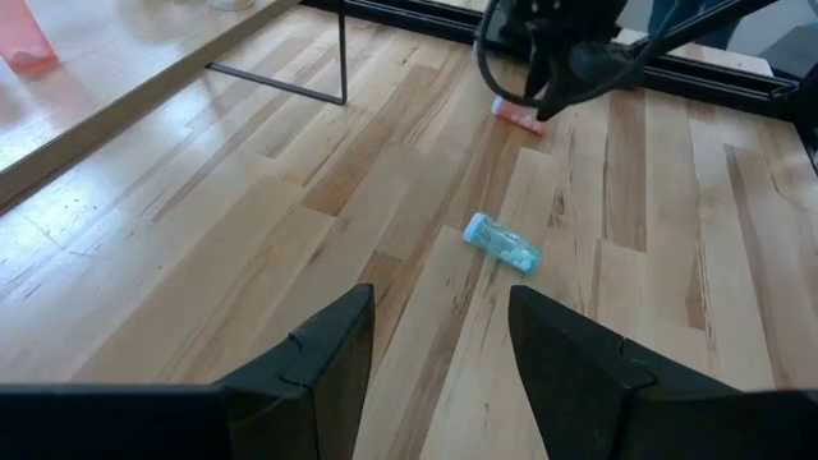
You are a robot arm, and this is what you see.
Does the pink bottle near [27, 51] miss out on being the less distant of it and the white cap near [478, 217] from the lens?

no

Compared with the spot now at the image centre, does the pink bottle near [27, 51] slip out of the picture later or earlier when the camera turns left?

later

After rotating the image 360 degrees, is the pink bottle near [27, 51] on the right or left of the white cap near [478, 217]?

left

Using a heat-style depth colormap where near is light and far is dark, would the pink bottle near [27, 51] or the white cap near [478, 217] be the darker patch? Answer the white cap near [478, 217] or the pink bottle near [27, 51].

the white cap

